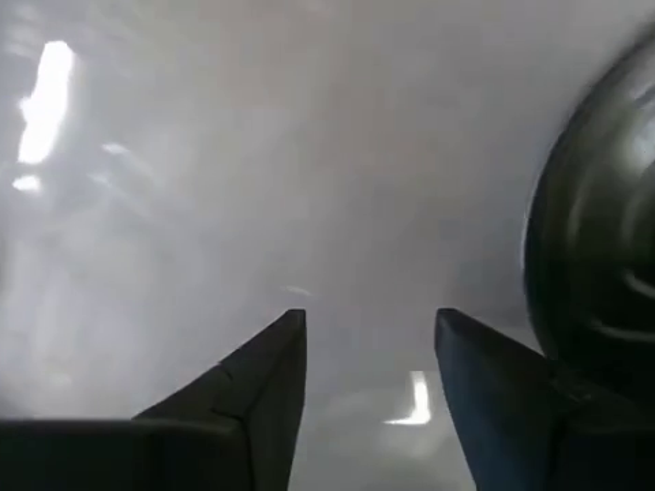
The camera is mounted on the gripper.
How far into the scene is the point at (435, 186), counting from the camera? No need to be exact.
Approximately 0.11 m

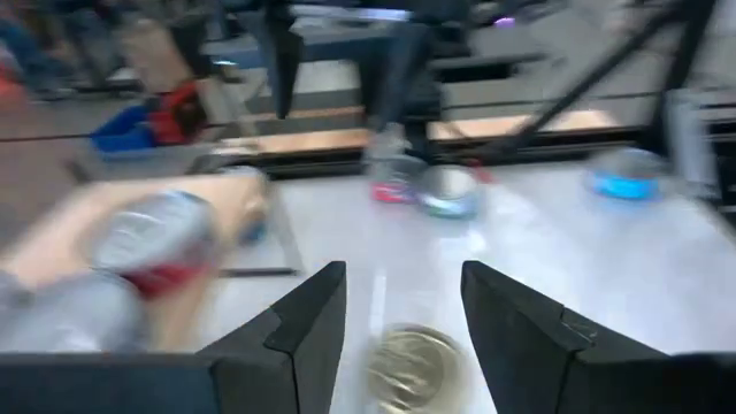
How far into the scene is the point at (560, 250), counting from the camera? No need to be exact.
Approximately 0.45 m

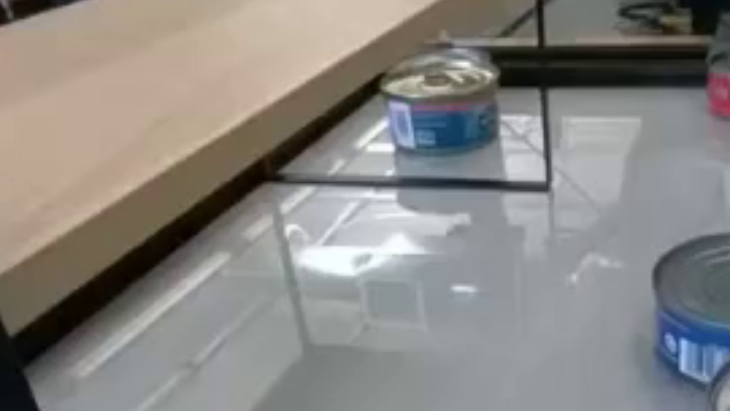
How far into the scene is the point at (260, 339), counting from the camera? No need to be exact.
Approximately 0.44 m

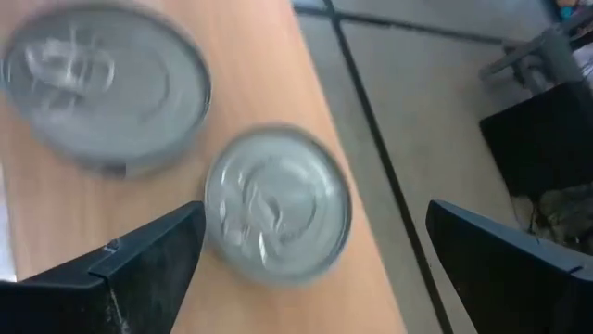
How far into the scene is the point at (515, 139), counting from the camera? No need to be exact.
Approximately 2.07 m

